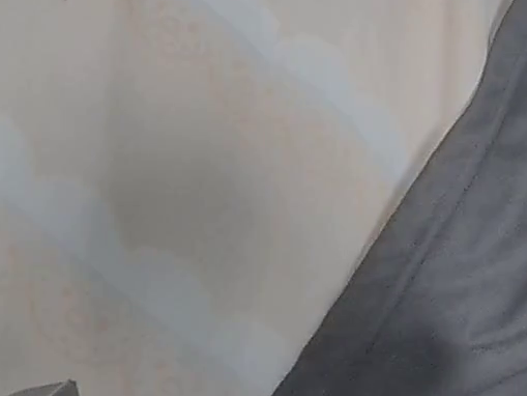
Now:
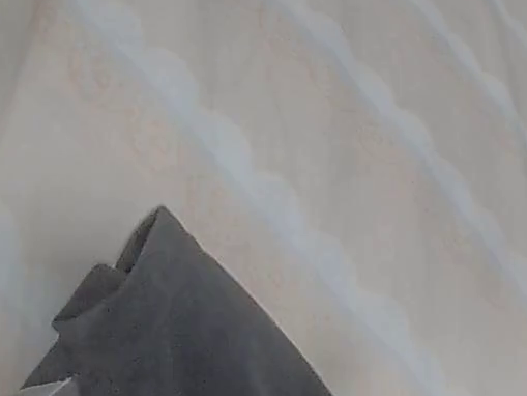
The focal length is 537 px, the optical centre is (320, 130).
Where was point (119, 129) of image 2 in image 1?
out of view
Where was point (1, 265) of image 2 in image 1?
out of view
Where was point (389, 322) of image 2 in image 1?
out of view
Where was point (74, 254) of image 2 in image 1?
out of view
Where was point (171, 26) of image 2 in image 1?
out of view
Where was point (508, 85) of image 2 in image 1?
out of view
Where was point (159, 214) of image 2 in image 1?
out of view
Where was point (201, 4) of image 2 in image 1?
out of view
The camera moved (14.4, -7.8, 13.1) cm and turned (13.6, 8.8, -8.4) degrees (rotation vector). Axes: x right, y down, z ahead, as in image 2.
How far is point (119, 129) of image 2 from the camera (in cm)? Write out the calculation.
Match in image 1: out of view, so can't triangulate
Depth ≈ 16.1 cm
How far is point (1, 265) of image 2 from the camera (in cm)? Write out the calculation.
Match in image 1: out of view, so can't triangulate
Depth ≈ 12.6 cm
